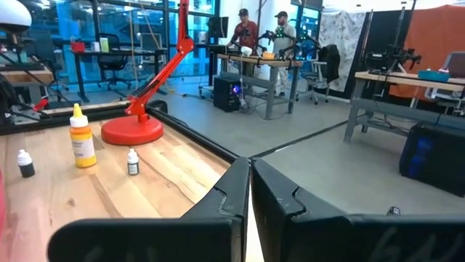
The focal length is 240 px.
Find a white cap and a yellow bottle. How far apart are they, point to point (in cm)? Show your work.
White cap: at (25, 160), depth ≈ 40.1 cm
Yellow bottle: at (80, 130), depth ≈ 42.7 cm
Offset in the image plane ≈ 9.4 cm
Depth offset = 42.7 - 40.1 = 2.6 cm
Straight-line distance = sqrt(offset in the image plane^2 + depth offset^2) = sqrt(9.4^2 + 2.6^2) = 9.8 cm
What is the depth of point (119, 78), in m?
3.615
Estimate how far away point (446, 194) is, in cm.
176.9
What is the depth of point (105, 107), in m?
0.721
